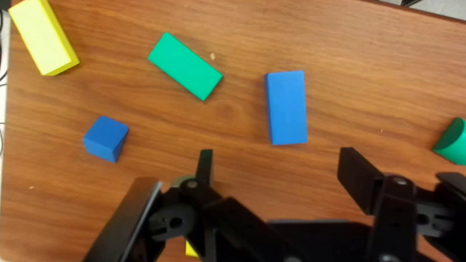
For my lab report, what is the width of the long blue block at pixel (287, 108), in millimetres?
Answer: About 31 mm, judging by the image.
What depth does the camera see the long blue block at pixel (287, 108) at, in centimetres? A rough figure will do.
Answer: That's 22 cm.
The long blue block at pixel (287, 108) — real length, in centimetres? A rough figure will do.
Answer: Approximately 6 cm.
